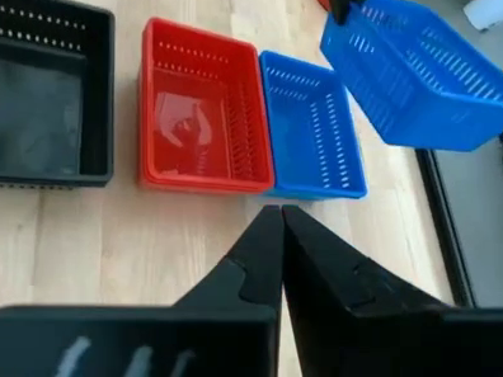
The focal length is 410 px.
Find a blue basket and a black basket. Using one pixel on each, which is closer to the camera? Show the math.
Blue basket: pixel (438, 99), depth ≈ 25.6 cm
Black basket: pixel (22, 114), depth ≈ 33.4 cm
Compare the depths: 25.6 < 33.4
Closer: blue basket
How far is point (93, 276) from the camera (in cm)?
32.1
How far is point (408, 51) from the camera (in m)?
0.398
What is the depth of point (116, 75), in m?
0.401
